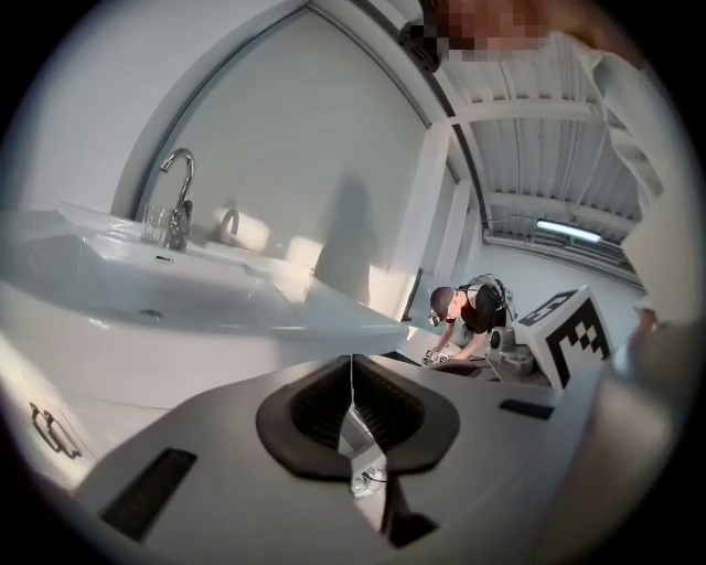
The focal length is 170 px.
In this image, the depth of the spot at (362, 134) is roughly 33 inches.
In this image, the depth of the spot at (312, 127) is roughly 26 inches.
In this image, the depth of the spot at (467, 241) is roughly 89 inches.
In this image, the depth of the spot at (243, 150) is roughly 20 inches.
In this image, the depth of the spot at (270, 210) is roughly 26 inches.
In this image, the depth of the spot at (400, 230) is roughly 50 inches.
